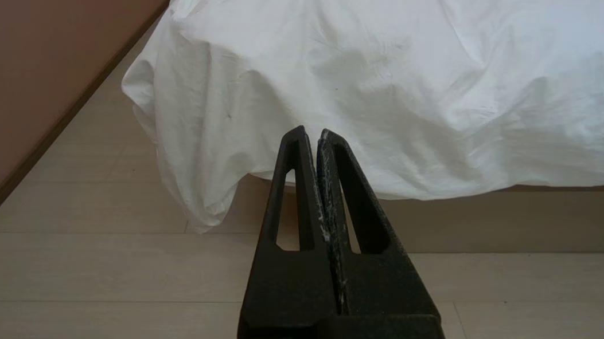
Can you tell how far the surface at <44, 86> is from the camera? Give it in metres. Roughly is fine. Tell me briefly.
Around 1.21 m.

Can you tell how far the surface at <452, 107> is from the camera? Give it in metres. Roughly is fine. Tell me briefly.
Around 0.50 m.

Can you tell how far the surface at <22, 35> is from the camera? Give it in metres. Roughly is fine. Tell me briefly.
Around 1.11 m.

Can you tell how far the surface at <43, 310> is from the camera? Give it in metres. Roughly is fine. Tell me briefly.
Around 0.81 m.

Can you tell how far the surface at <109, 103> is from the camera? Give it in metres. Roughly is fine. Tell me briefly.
Around 1.42 m.

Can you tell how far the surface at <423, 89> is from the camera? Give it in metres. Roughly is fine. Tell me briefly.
Around 0.50 m.

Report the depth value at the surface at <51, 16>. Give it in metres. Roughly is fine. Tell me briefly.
About 1.23 m.

